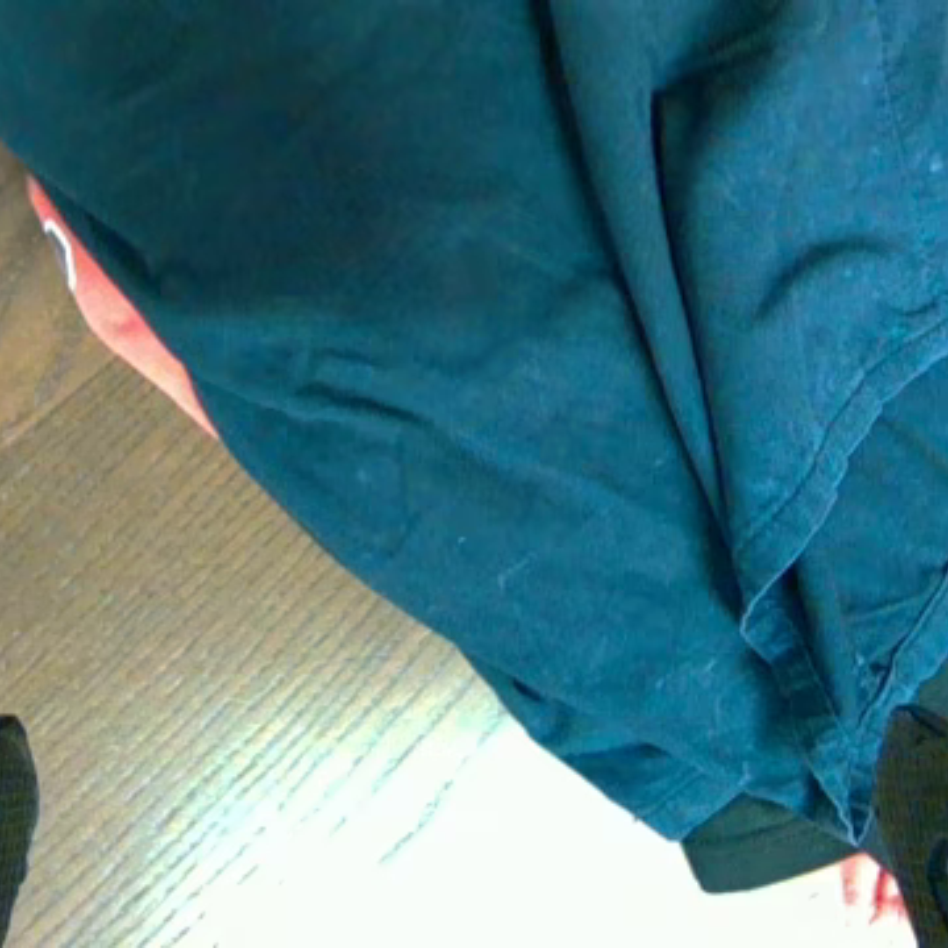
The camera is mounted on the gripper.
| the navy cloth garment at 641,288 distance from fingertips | 15cm. |
